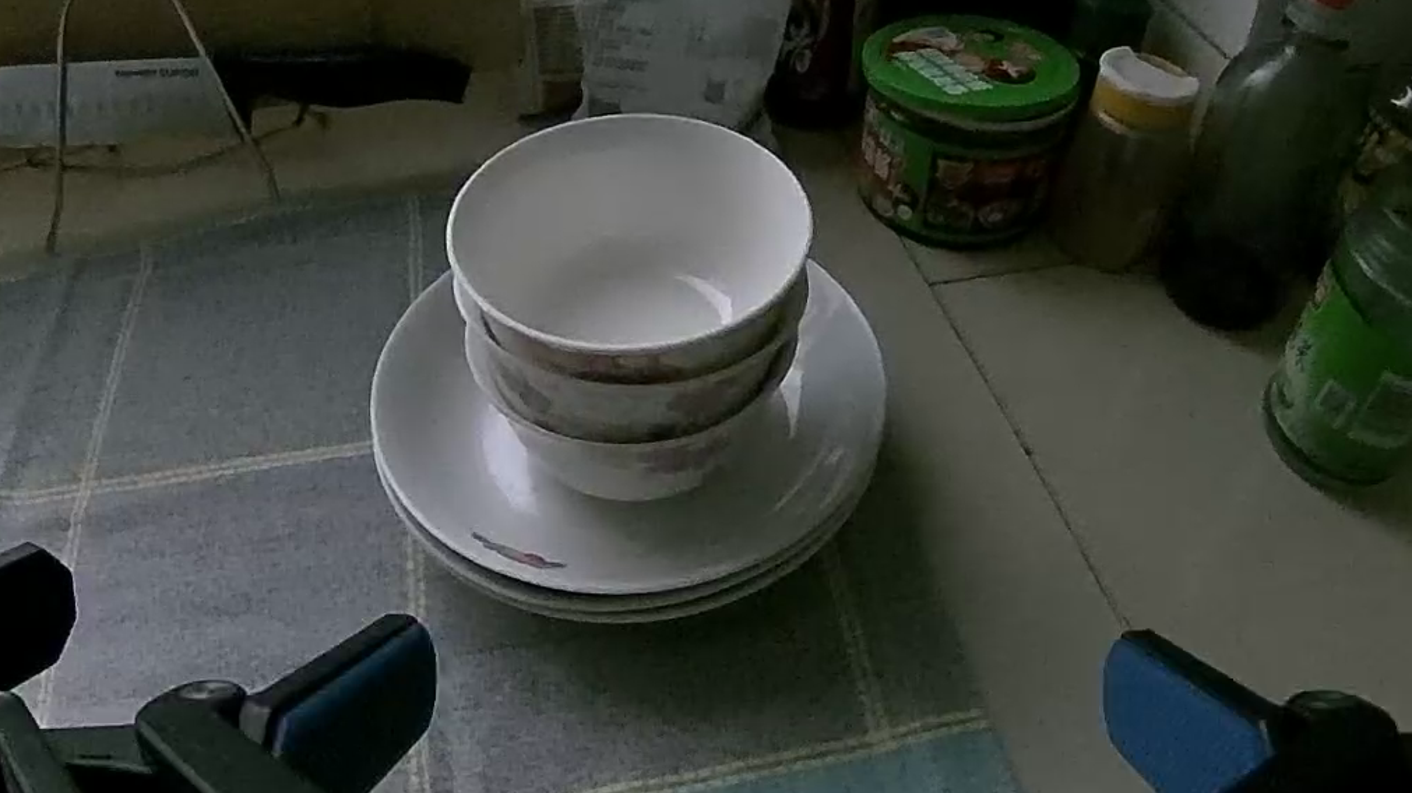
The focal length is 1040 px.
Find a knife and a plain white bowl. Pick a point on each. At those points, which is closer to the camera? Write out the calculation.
Knife: at (122, 98), depth ≈ 43.1 cm
Plain white bowl: at (618, 249), depth ≈ 34.2 cm
Comparison: 34.2 < 43.1
Closer to the camera: plain white bowl
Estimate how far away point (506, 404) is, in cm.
30.8
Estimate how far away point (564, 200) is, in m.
0.335
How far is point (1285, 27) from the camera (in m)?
0.376
